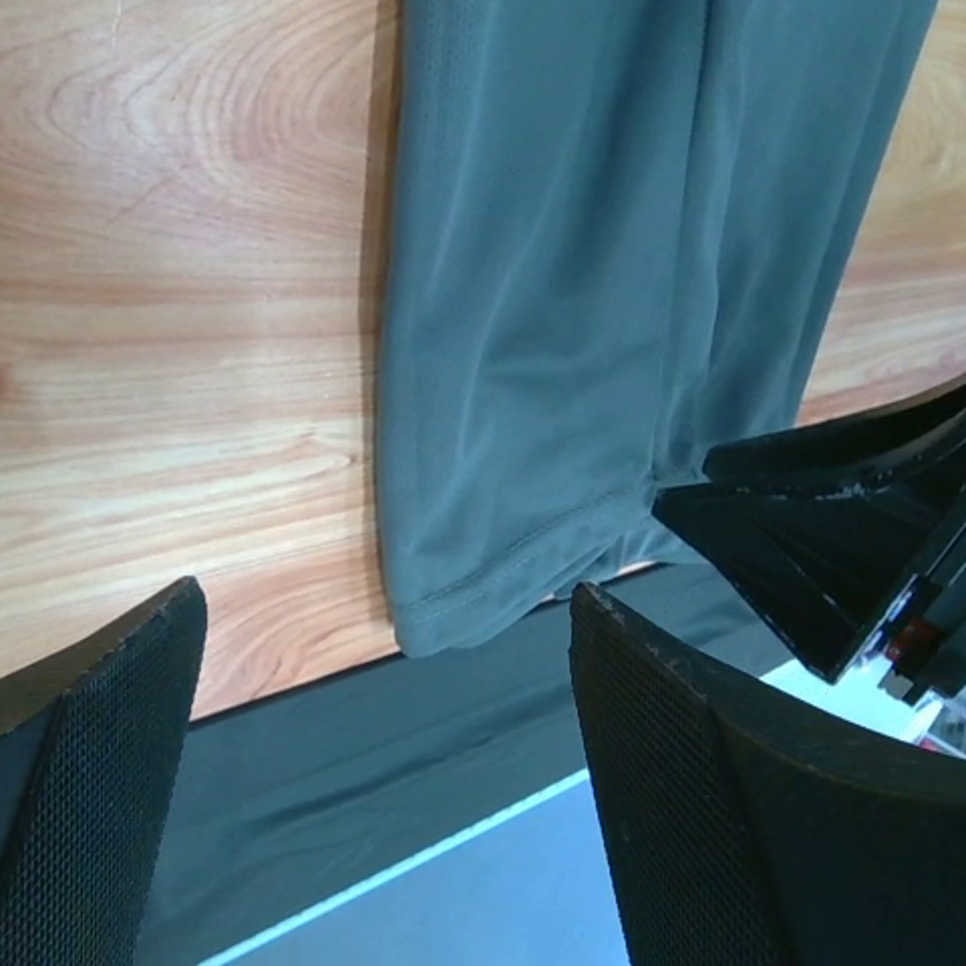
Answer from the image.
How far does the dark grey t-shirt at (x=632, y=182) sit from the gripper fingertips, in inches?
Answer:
The straight-line distance between the gripper tips and the dark grey t-shirt at (x=632, y=182) is 5.9 inches.
